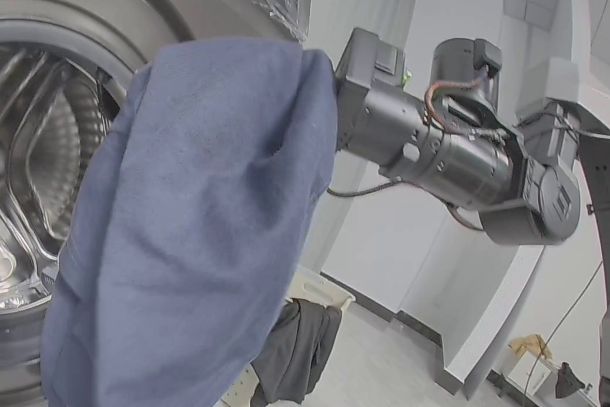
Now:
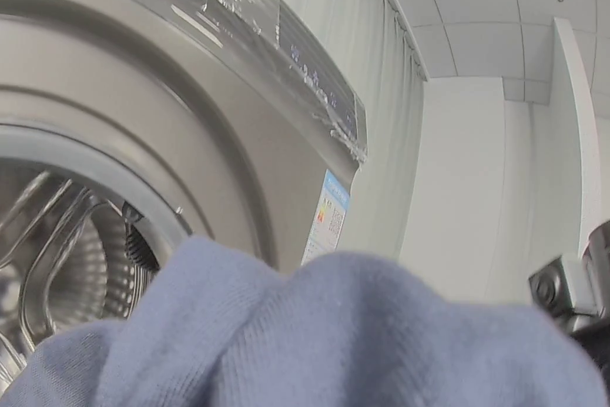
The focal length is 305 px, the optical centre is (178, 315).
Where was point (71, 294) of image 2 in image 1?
[48, 165]
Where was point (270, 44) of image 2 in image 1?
out of view
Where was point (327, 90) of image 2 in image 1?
out of view
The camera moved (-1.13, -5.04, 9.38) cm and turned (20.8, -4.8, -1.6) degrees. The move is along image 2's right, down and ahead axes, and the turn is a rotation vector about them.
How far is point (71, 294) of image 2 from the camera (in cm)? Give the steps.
Match in image 1: (48, 165)
Lens distortion: too large to triangulate
Depth by eye ≈ 47.4 cm
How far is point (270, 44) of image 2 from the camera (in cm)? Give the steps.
Match in image 1: out of view, so can't triangulate
Depth by eye ≈ 17.7 cm
